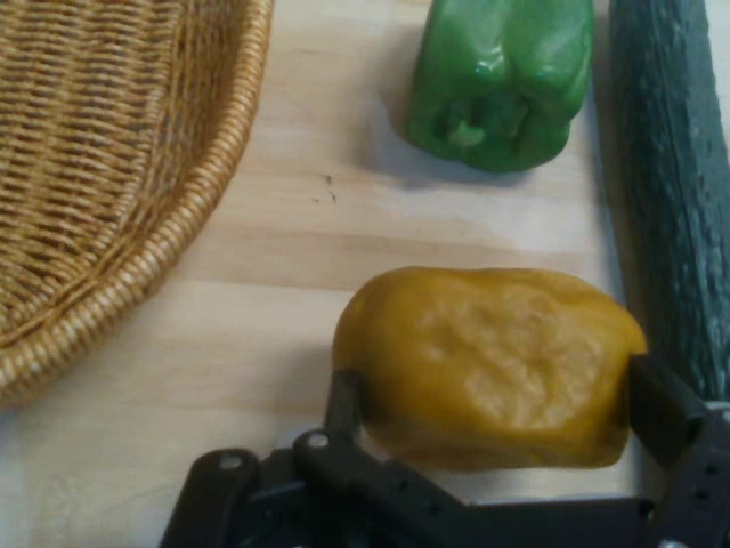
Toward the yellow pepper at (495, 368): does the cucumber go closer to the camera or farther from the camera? closer
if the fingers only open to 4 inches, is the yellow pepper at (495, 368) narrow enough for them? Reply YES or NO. YES
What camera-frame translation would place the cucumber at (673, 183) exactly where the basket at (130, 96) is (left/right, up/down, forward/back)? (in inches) left: 8; up: 1; forward: 0
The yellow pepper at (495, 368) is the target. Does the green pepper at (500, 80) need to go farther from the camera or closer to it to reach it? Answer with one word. closer
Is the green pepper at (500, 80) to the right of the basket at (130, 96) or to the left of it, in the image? right
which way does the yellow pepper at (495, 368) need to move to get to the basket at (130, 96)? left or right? left
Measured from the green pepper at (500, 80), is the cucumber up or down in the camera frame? down
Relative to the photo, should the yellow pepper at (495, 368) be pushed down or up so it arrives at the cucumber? up
